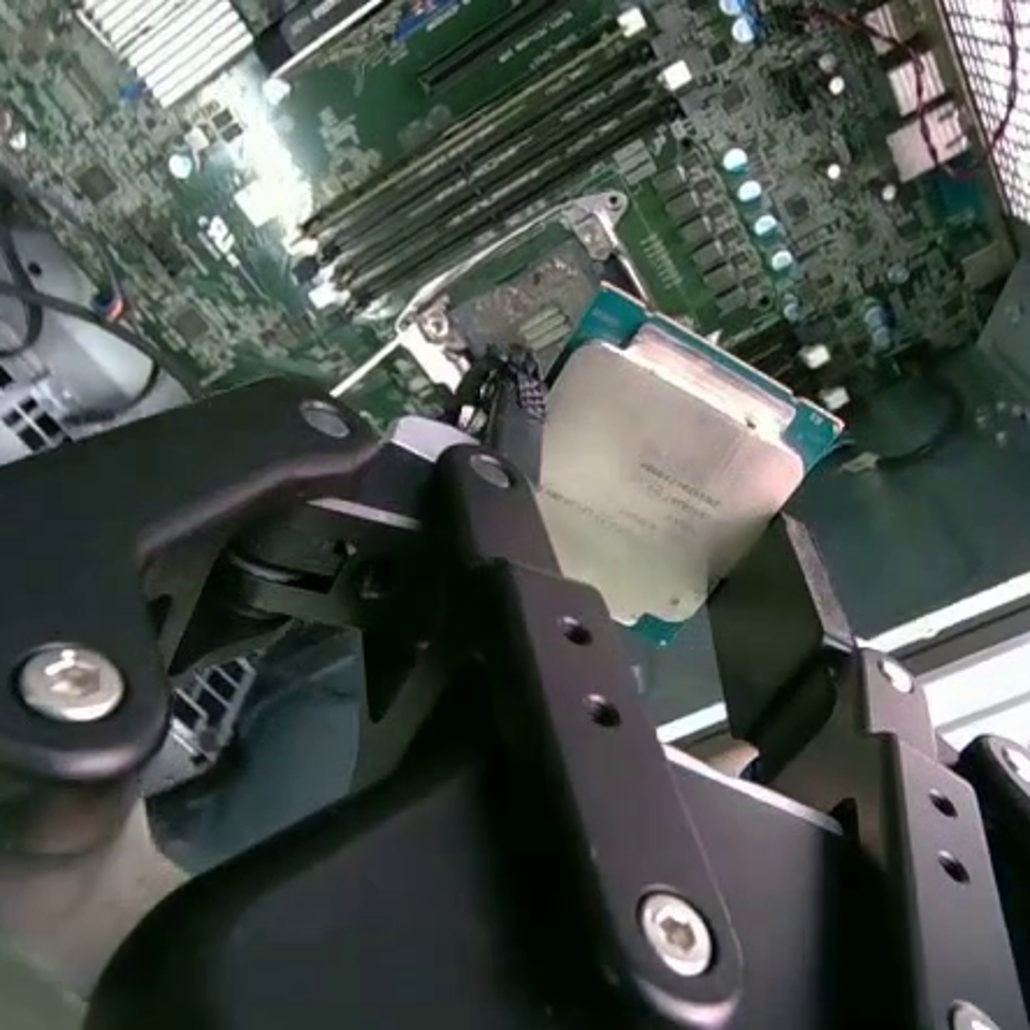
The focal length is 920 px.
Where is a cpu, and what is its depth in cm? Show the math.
Location: (673, 465)
Opposite edges: (546, 408), (755, 537)
Size in pixels = √((755 − 546)² + (537 − 408)²) = 246 px
Real size ≈ 4.2 cm
Distance = focal length × real size / size in pixels = 920 × 4.2 / 246 = 15.7 cm
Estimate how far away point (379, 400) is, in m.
0.384
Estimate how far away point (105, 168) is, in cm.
33.4
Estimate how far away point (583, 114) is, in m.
0.322
